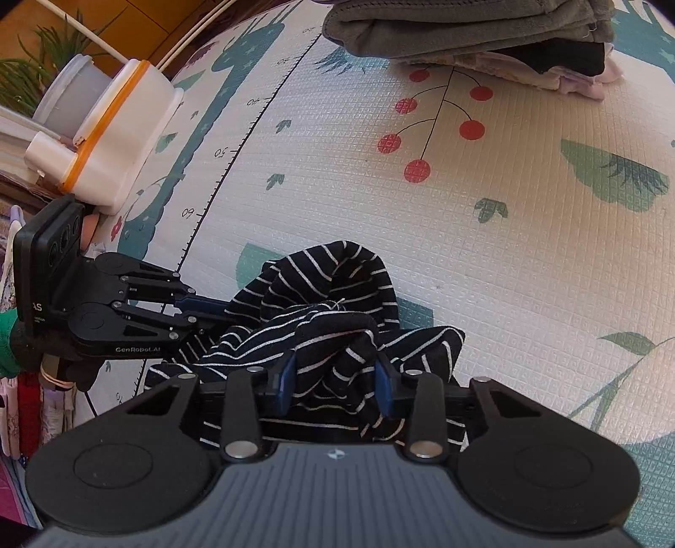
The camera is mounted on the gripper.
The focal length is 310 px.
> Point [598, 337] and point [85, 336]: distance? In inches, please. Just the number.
13
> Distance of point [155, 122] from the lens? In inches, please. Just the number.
23
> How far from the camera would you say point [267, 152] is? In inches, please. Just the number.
14
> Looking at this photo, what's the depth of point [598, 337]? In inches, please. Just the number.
6
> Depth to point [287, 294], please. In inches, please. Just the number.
8
